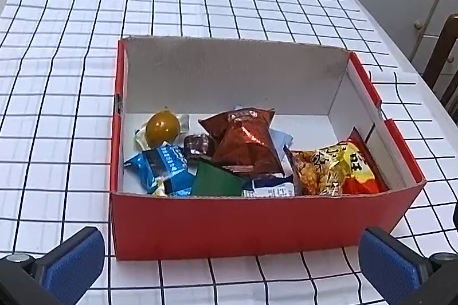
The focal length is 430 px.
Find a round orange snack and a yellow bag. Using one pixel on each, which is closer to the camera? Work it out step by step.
Round orange snack: at (160, 126), depth ~ 47.1 cm
Yellow bag: at (331, 168), depth ~ 42.4 cm
Comparison: 42.4 < 47.1
Answer: yellow bag
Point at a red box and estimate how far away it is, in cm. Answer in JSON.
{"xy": [259, 223], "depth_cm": 35.5}
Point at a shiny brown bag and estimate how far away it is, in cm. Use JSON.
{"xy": [246, 142], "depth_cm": 43.6}
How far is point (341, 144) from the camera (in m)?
0.45
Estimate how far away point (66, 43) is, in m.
0.61
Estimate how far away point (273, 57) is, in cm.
49.9
